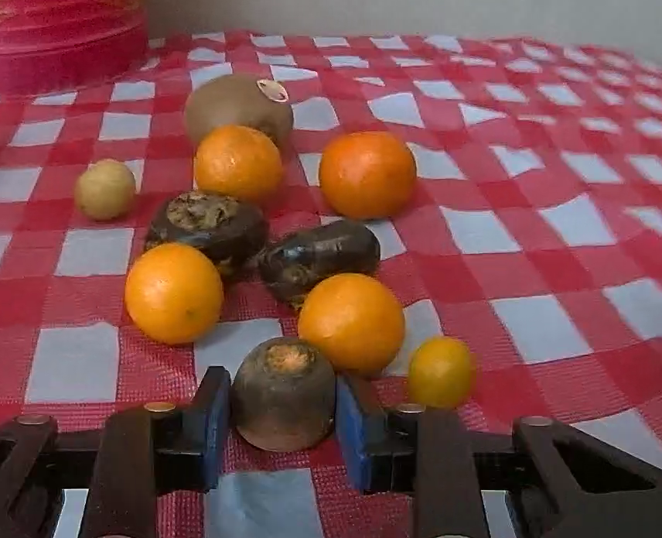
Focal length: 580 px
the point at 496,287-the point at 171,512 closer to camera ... the point at 171,512
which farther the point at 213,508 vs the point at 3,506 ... the point at 213,508
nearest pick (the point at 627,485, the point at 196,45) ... the point at 627,485
